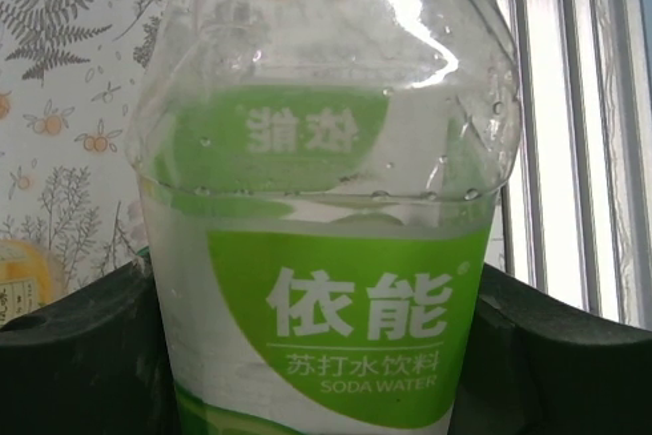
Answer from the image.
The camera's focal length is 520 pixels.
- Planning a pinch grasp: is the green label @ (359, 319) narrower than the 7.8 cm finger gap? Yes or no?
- yes
